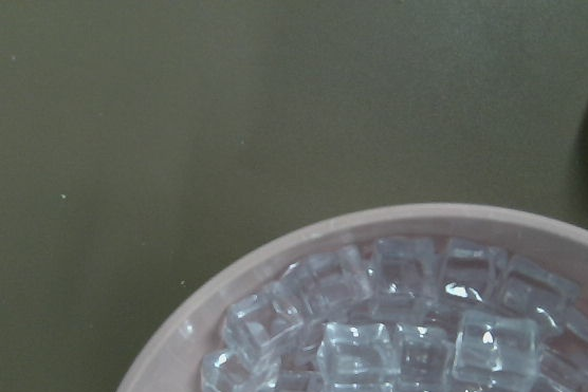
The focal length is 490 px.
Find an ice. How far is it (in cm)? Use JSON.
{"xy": [496, 348], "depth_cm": 16.7}
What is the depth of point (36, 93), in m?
0.23
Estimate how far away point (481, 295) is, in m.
0.17
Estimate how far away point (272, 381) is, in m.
0.19
